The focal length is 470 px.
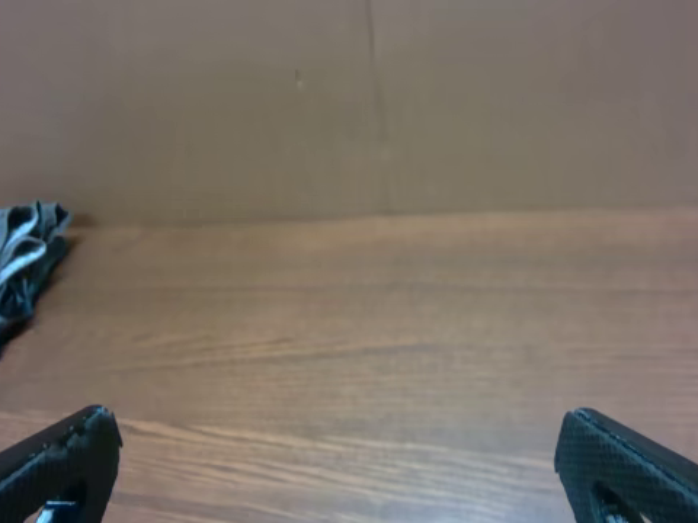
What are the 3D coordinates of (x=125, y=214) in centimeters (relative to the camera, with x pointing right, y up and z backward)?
(-38.7, 8.2, -80.4)

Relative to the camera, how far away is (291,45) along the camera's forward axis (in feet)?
1.905

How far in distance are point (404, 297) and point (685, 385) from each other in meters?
0.284

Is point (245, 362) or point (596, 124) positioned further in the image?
point (596, 124)

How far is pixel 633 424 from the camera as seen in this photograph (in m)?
0.404

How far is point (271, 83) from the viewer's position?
616 mm

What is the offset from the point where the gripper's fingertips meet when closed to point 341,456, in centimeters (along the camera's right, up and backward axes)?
(-0.5, -14.0, -32.6)

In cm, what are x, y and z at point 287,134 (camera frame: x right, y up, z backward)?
(-8.7, 17.8, -65.8)

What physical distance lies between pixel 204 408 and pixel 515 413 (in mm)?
306

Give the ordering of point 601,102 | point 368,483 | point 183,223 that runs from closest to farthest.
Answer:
point 368,483 → point 601,102 → point 183,223

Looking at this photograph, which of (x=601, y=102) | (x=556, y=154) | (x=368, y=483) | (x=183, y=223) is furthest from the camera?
(x=183, y=223)

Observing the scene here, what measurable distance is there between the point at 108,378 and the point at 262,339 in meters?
0.184

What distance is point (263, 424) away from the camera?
1.506ft

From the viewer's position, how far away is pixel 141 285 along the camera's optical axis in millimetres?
676

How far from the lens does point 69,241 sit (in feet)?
2.671

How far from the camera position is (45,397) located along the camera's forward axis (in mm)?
531

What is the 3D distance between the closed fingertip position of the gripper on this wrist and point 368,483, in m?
0.340

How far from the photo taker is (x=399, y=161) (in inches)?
26.02

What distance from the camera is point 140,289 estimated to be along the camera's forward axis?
0.667m

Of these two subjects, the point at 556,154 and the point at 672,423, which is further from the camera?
the point at 556,154

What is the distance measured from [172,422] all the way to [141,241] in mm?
391

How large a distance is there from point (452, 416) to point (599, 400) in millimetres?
131

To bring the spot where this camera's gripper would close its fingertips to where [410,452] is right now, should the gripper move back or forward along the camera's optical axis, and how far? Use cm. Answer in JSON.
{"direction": "forward", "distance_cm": 32.0}

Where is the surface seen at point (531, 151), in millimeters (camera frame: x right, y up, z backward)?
(238, 144, -619)

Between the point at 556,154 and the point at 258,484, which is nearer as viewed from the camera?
the point at 258,484

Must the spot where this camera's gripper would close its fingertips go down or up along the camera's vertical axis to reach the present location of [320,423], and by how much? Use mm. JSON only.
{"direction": "down", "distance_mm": 121}

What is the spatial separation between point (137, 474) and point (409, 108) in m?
0.515
